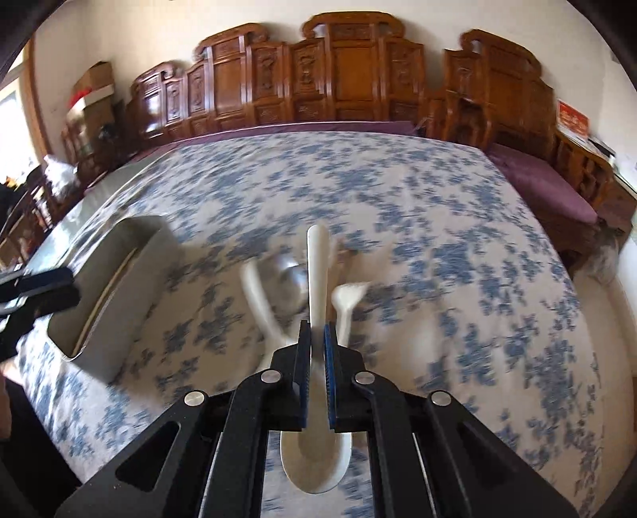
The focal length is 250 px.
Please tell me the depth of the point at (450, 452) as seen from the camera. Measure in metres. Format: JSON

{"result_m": 0.04}

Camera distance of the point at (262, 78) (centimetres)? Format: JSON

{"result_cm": 100}

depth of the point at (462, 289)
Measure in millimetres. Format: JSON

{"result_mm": 212}

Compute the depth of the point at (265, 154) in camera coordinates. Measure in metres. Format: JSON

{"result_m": 0.49}

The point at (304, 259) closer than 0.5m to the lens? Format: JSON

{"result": true}

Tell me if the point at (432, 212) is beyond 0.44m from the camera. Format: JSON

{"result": false}

